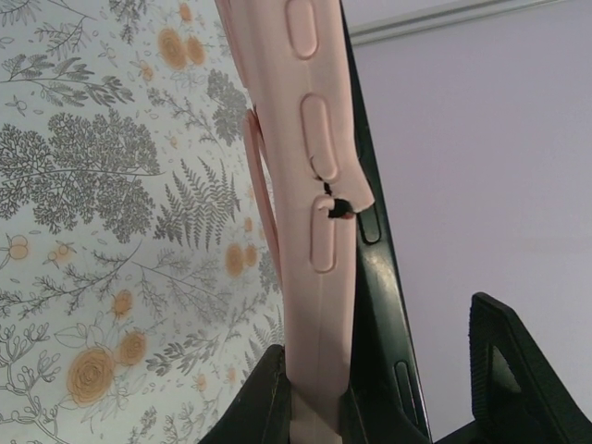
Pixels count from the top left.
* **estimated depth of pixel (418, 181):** 73.8 cm
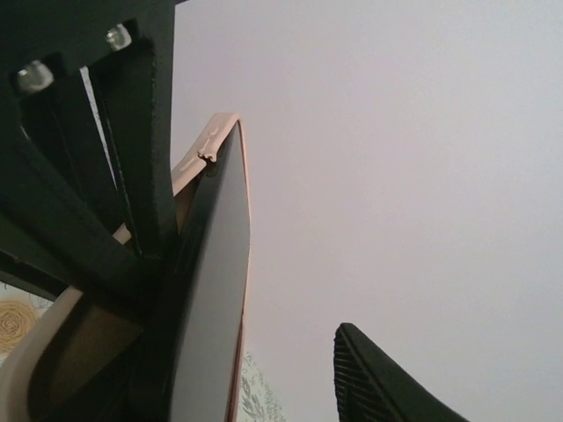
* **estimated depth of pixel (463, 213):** 42.9 cm
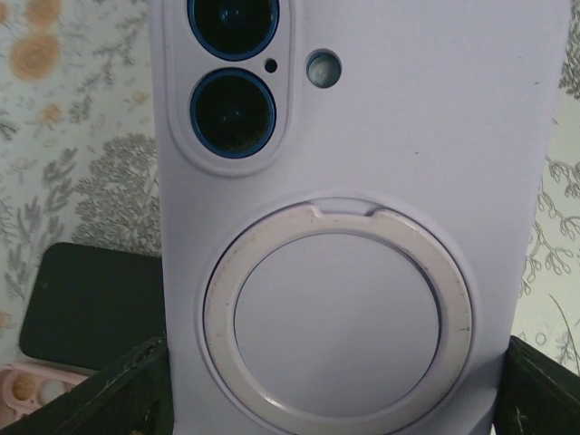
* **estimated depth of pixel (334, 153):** 7.1 cm
